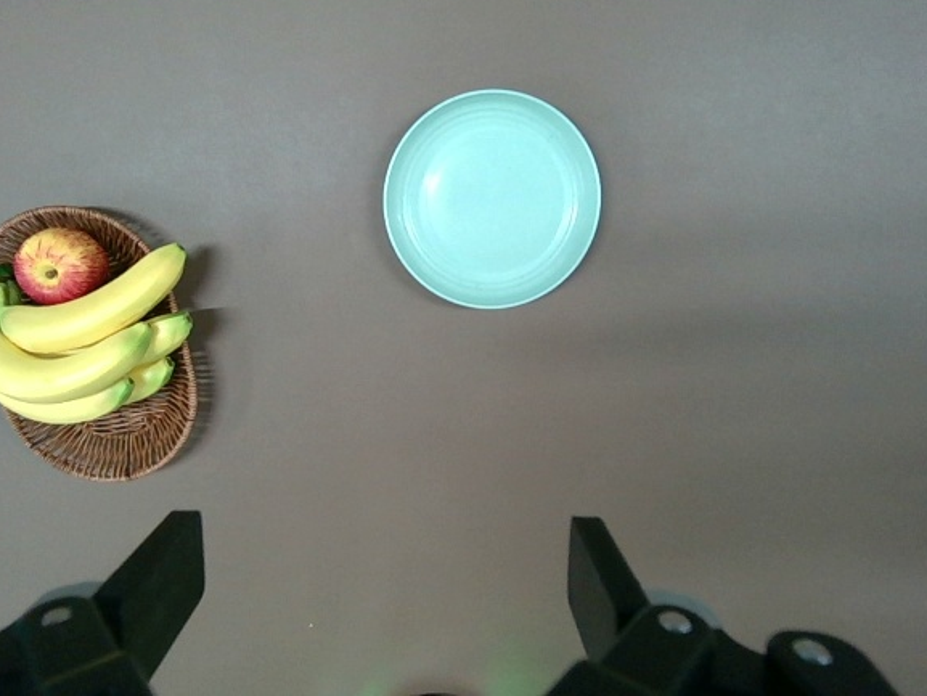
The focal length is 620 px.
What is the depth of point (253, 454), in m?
0.653
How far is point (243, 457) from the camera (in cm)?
65.4
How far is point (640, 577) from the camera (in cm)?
66.6
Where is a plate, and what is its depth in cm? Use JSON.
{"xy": [490, 201], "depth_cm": 58.9}
